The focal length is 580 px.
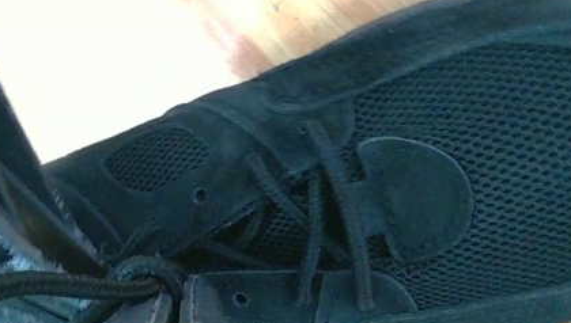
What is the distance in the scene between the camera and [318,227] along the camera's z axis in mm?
135

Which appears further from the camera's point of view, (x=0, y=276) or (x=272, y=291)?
(x=272, y=291)

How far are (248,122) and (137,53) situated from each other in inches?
4.45

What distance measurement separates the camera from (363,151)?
0.134m

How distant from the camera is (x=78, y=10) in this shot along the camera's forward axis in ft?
0.810

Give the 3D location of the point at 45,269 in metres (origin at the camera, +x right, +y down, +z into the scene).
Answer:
(-0.046, 0.021, 0.107)

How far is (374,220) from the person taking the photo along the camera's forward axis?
0.134 m

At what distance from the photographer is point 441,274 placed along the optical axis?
0.136m

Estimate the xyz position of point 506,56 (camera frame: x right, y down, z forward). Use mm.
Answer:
(45, -22, 131)

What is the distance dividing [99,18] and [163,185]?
12.8 centimetres

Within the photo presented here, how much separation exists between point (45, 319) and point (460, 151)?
0.094 m

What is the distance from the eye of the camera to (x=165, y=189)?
0.145m

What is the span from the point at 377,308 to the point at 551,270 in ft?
0.124

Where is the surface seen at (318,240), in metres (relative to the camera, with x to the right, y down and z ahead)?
(0.007, 0.018, 0.135)

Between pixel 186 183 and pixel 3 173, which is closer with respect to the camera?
pixel 3 173

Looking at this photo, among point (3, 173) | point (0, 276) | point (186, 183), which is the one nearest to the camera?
point (0, 276)

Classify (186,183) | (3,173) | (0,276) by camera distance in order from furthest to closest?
1. (186,183)
2. (3,173)
3. (0,276)

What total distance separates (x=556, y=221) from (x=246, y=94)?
3.00 inches

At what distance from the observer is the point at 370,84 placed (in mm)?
139

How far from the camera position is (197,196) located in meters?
0.142

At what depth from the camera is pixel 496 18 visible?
135 millimetres

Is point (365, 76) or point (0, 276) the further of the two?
point (365, 76)

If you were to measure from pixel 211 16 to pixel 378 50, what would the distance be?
0.321 ft
